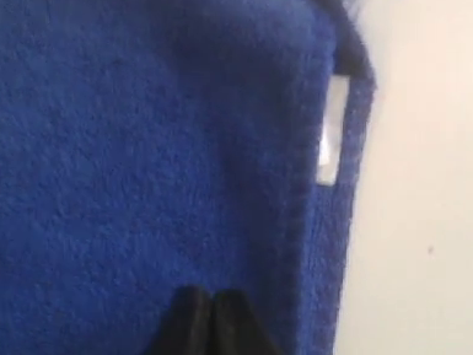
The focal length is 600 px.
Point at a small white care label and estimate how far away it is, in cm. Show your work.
Pixel: (328, 160)
Edges: (325, 184), (338, 77)
Size in the image = √((338 - 325)² + (184 - 77)²) = 108 px
True size ≈ 2.6 cm
Depth = focal length × true size / size in the image = 600 × 2.6 / 108 = 14.4 cm
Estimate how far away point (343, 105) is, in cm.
14.6
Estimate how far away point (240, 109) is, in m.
0.146
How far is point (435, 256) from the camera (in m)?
0.145
